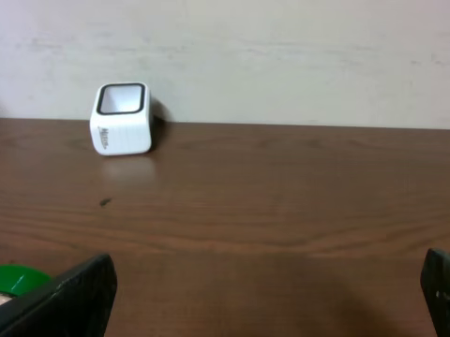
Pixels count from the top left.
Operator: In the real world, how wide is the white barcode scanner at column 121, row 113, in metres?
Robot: About 0.089m.
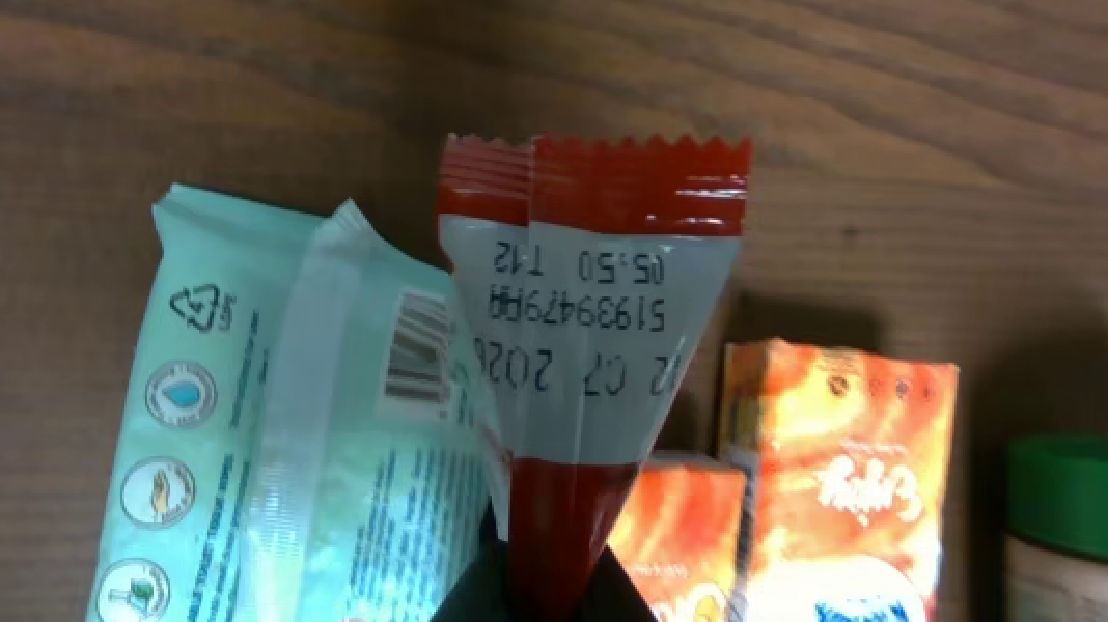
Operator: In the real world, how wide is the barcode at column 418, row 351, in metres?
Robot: About 0.011m.
